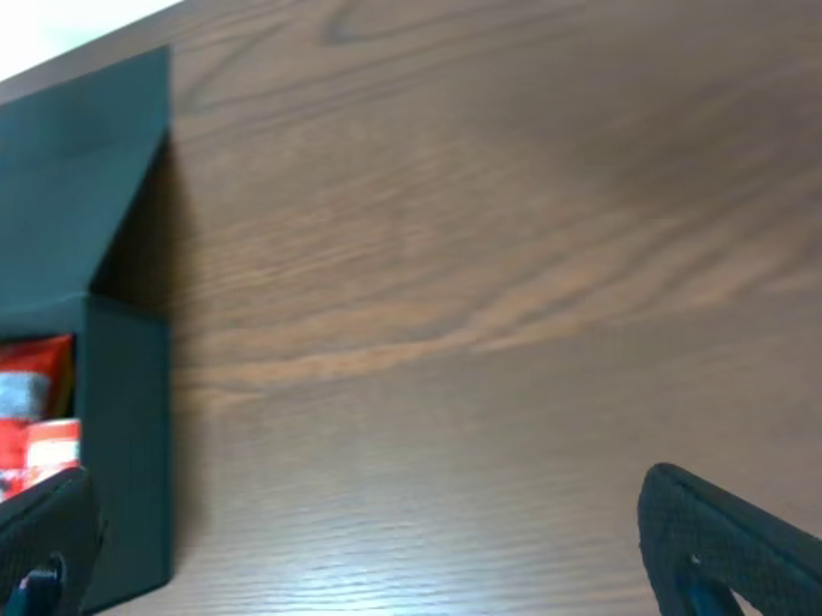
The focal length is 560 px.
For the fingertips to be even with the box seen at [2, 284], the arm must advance 10.7 inches.
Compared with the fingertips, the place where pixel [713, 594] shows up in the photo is lower.
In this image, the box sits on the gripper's left.
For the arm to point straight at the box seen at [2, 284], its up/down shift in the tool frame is 2.8 inches down.
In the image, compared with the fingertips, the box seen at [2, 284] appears higher.
